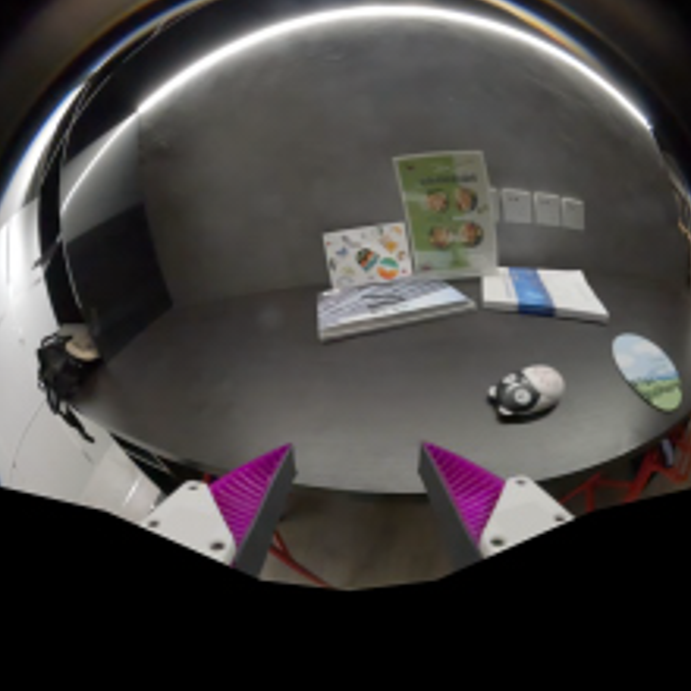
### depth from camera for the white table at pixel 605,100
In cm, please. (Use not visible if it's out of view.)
not visible

### Given the dark table at pixel 281,384 and the spot at 554,287, return the one closer to the camera. (Use not visible if it's out of view.)
the dark table at pixel 281,384

### When you look at this picture and think about how far things are from the camera, which would you say is nearer, the spot at 331,299 or the spot at 168,375?
the spot at 168,375

### Locate a white box and estimate the distance from the camera (cm). (Use not visible if it's out of view.)
551,293, 45.7 centimeters

